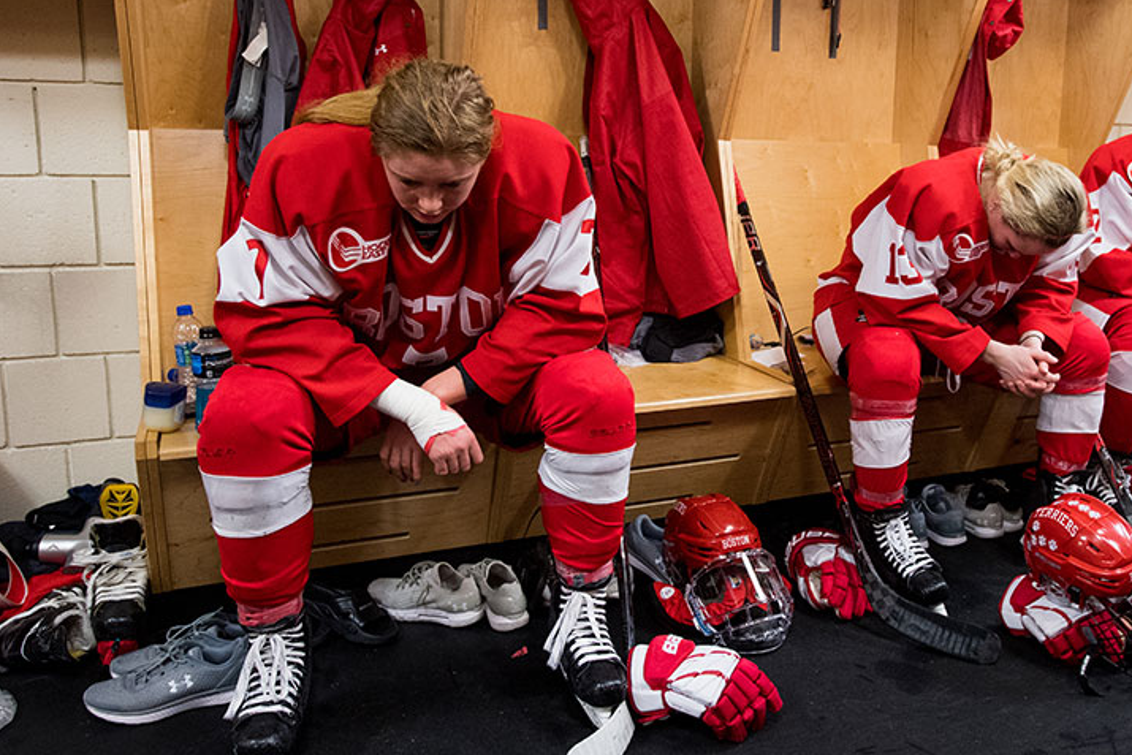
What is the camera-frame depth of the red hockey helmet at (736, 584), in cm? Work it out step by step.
Opposite edges: (695, 496), (763, 654)
Actual size across the line of sight ≈ 32.5 cm
Apparent size = √((763 - 695)² + (654 - 496)²) = 172 px
Focal length ≈ 890 px
Depth = focal length × actual size / apparent size = 890 × 32.5 / 172 = 168.2 cm
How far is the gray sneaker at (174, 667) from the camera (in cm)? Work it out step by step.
Opposite edges: (86, 710), (247, 637)
Actual size across the line of sight ≈ 28.0 cm
Apparent size = √((247 - 86)² + (710 - 637)²) = 177 px
Depth = focal length × actual size / apparent size = 890 × 28.0 / 177 = 140.8 cm
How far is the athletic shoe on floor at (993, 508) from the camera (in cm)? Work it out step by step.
Opposite edges: (980, 478), (999, 538)
Actual size across the line of sight ≈ 15.2 cm
Apparent size = √((999 - 980)² + (538 - 478)²) = 63 px
Depth = focal length × actual size / apparent size = 890 × 15.2 / 63 = 214.7 cm
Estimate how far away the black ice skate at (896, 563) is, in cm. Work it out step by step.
Opposite edges: (876, 510), (929, 608)
Actual size across the line of sight ≈ 22.7 cm
Apparent size = √((929 - 876)² + (608 - 510)²) = 111 px
Depth = focal length × actual size / apparent size = 890 × 22.7 / 111 = 182.0 cm
